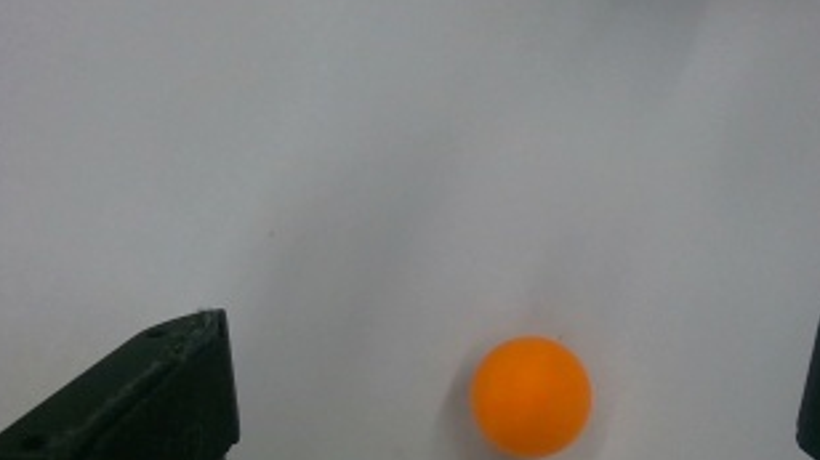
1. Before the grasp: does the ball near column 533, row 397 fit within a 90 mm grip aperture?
Yes.
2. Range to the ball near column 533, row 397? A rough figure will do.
18 cm.
